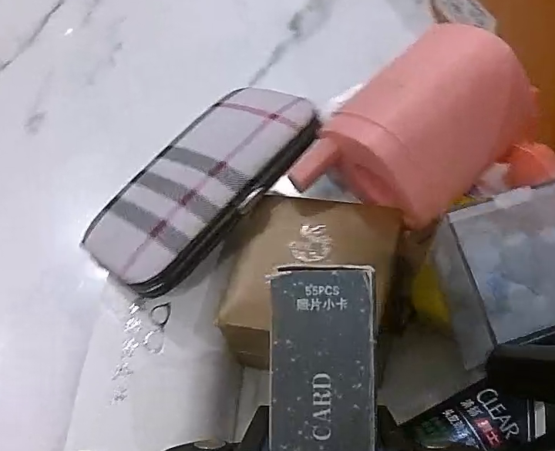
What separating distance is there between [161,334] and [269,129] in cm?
9.0

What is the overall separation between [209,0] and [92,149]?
152 millimetres

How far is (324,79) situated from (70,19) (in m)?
0.247

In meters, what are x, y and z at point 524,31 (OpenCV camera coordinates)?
(0.110, -0.091, 0.237)

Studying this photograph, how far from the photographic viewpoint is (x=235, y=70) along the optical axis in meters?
0.349

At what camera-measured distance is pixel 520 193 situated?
16.9 cm

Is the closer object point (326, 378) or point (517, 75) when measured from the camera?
point (326, 378)

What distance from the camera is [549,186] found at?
167mm

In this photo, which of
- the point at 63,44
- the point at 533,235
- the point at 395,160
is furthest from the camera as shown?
the point at 63,44

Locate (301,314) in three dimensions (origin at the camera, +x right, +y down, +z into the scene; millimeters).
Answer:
(5, 19, 122)

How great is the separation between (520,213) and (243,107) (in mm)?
128

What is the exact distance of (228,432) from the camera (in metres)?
0.211

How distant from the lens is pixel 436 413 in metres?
0.189

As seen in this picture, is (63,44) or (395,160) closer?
(395,160)

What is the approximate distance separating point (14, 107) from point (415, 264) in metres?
0.317

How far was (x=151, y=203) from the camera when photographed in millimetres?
222

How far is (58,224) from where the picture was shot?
30.7cm

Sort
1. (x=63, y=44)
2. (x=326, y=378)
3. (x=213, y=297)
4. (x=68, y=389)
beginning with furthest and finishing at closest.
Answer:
1. (x=63, y=44)
2. (x=68, y=389)
3. (x=213, y=297)
4. (x=326, y=378)

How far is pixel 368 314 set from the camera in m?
0.120

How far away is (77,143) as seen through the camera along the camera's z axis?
1.124ft

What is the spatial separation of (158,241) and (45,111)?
220 mm

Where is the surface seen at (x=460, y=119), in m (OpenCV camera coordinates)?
(0.065, -0.039, 0.199)

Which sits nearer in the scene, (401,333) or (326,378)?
(326,378)
